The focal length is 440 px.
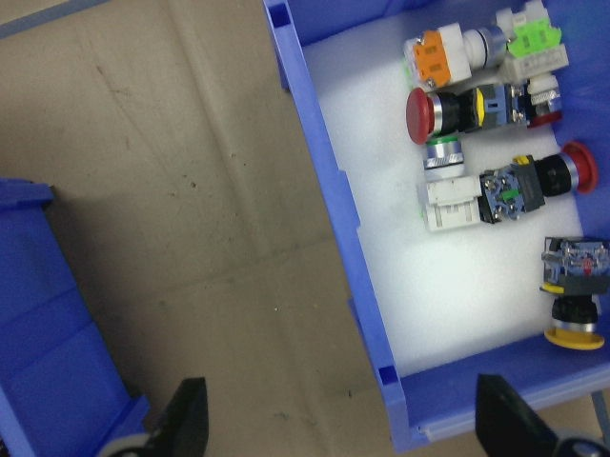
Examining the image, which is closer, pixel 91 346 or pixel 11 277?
pixel 11 277

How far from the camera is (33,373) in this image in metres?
0.266

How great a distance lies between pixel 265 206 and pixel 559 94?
230 mm

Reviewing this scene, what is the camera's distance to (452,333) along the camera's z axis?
355 mm

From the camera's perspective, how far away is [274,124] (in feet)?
1.139

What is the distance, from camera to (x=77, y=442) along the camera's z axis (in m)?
0.280

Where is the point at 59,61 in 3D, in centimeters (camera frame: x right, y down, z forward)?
(-19.2, -12.8, 33.8)

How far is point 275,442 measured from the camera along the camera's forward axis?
0.377m

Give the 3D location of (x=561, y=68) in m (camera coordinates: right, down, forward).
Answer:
(0.178, -0.112, 0.308)

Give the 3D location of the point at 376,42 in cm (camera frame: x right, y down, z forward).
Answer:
(5.0, -13.9, 33.1)

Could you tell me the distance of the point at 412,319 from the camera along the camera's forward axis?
0.353 meters

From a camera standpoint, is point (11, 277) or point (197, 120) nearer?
point (11, 277)

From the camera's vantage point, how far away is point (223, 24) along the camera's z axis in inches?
13.30

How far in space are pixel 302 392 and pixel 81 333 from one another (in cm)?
18.3

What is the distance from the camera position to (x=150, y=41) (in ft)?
1.110

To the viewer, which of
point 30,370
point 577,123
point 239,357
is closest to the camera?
point 30,370

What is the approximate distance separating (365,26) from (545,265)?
23.1cm

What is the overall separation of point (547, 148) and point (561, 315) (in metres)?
0.129

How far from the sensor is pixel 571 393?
30.2cm

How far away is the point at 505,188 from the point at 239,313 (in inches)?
8.89

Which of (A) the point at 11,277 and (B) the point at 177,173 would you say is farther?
(B) the point at 177,173

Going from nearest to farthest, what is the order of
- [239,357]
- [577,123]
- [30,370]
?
[30,370] < [577,123] < [239,357]

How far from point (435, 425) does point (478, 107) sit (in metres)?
0.216
